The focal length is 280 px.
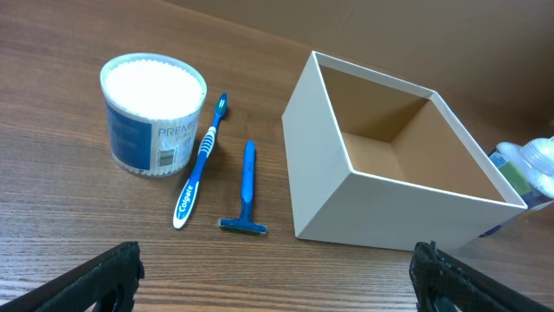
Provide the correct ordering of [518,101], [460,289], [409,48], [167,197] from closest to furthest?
[460,289]
[167,197]
[409,48]
[518,101]

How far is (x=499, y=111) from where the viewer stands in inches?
29.59

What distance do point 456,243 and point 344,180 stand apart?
0.177m

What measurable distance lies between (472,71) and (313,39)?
0.425 metres

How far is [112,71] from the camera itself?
0.705 ft

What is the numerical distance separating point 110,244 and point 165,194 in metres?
0.059

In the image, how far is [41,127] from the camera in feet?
0.831

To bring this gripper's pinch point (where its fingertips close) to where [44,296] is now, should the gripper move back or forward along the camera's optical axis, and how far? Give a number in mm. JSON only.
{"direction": "back", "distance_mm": 35}

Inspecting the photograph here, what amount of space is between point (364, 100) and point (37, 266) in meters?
0.370

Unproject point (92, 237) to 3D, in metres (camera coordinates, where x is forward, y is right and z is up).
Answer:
(0.207, -0.138, -0.060)

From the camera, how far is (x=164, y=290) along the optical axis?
0.656ft

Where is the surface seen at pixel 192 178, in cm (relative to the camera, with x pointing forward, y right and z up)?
(26.0, -7.8, -2.0)

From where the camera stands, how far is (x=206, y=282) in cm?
21.3

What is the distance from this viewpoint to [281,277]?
23.7 cm

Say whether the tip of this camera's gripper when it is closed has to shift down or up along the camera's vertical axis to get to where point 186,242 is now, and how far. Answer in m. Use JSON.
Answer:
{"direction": "down", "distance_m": 0.036}

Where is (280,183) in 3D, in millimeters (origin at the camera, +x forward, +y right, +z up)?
(308, 4, -29)

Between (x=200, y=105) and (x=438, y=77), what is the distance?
684mm

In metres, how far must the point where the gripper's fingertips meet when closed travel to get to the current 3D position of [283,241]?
0.171

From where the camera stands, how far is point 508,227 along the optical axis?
0.400m

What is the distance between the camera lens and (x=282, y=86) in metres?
0.450

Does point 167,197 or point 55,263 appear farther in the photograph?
point 167,197

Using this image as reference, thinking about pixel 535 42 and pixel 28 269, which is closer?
pixel 28 269

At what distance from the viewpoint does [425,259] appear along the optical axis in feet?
0.281

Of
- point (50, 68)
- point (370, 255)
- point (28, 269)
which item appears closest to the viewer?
point (28, 269)

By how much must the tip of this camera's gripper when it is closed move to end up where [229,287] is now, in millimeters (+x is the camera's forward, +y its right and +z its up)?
(122, -36, -67)

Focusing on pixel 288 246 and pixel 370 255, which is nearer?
pixel 288 246

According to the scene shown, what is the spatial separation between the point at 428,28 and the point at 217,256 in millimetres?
642
